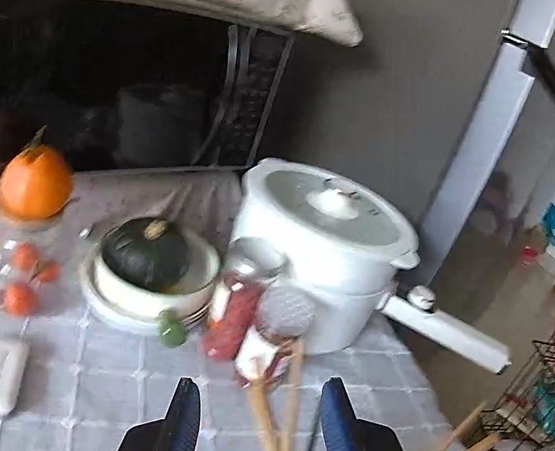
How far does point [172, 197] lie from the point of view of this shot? 68.2cm.
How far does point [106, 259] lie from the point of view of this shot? 45.3cm.
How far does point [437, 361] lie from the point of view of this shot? 111.0cm.
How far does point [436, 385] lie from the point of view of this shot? 101.8cm.
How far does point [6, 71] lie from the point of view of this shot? 37.8cm.
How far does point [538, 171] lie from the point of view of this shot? 81.2cm.
